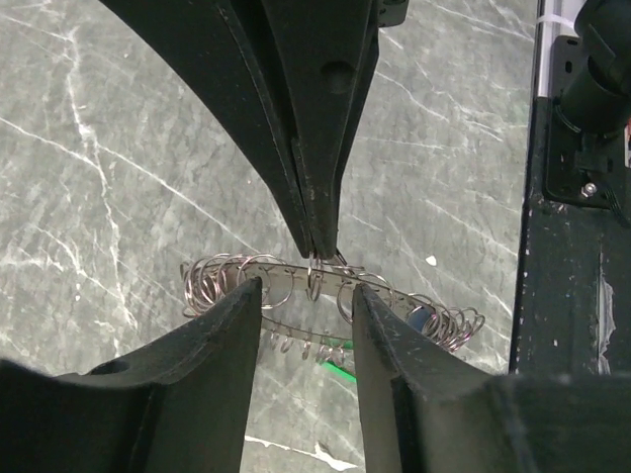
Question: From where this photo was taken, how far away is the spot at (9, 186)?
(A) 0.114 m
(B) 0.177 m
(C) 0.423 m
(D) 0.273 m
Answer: (C) 0.423 m

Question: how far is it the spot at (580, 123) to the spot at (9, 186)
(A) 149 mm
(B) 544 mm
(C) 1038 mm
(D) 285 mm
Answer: (B) 544 mm

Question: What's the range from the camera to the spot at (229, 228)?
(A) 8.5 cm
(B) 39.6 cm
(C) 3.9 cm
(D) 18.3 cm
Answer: (B) 39.6 cm

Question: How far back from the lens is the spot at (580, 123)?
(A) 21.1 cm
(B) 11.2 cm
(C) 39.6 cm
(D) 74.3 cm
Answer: (C) 39.6 cm

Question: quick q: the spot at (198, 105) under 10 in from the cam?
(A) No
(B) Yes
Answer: (A) No

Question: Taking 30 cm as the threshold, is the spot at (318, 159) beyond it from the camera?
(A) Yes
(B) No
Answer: (B) No

